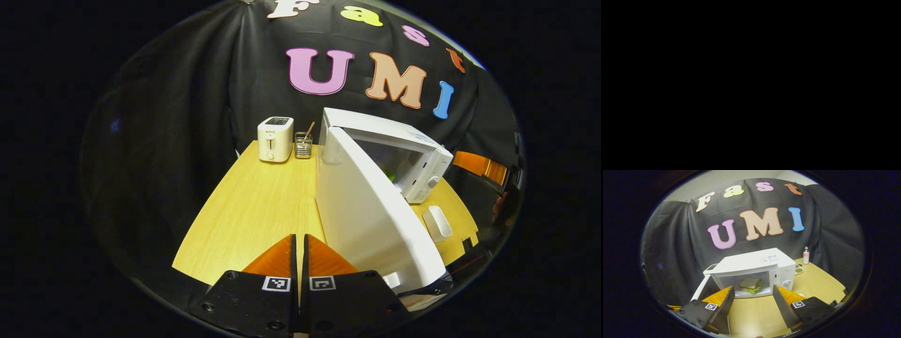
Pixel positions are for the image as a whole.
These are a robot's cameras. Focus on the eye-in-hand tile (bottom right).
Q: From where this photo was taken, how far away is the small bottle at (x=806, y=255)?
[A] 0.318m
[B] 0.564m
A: B
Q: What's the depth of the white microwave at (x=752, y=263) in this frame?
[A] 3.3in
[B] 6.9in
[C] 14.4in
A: C
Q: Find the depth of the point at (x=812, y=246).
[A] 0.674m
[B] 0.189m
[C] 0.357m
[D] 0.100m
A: A
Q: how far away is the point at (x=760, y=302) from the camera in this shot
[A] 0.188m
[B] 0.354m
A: B
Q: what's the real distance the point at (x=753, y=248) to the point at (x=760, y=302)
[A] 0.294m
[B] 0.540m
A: B
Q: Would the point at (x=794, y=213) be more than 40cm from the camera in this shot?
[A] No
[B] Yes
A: B
